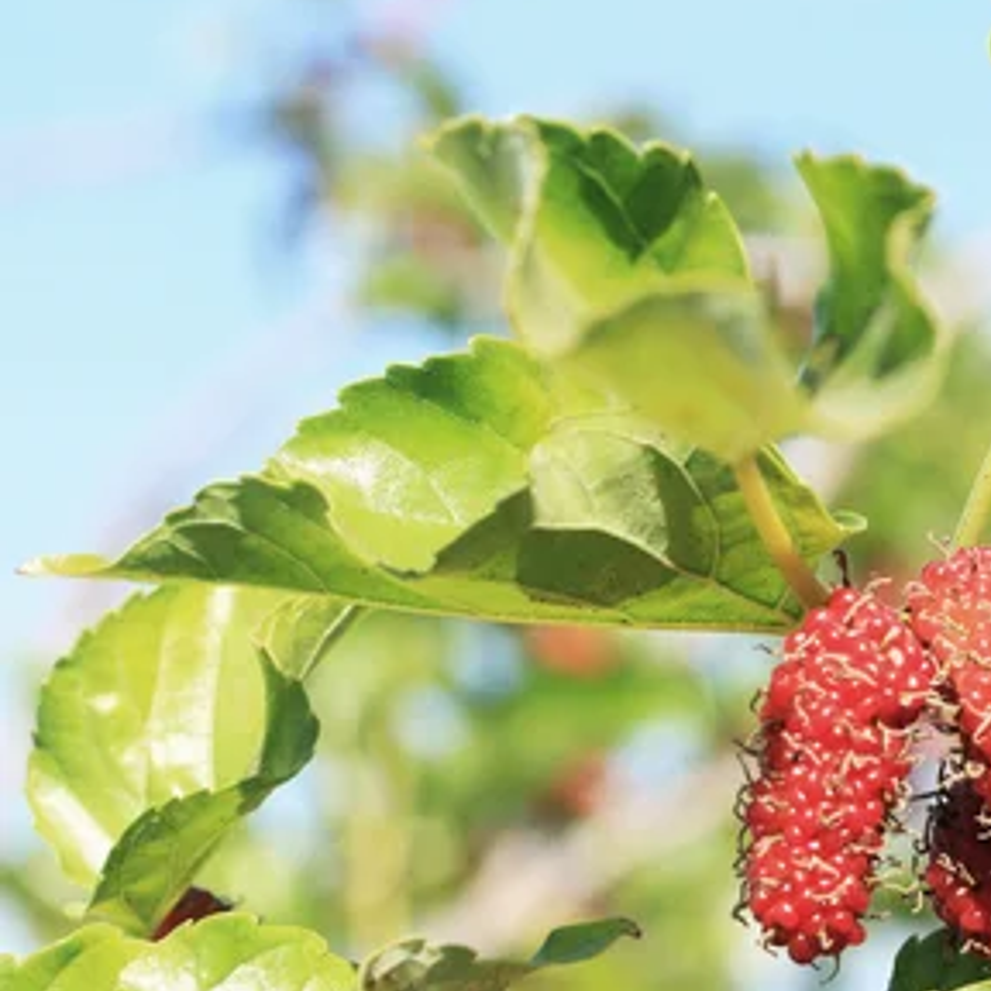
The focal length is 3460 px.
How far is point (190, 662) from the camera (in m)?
0.300
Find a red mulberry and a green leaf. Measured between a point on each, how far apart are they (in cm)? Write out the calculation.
Red mulberry: at (830, 772), depth ≈ 23.9 cm
Green leaf: at (493, 510), depth ≈ 22.8 cm
Difference across the image ≈ 2.8 cm
Depth difference = 23.9 − 22.8 = 1.1 cm
Straight-line distance = √(difference across the image² + depth difference²) = √(2.8² + 1.1²) = 3.0 cm
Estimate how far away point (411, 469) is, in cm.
24.6
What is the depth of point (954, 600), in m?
0.245
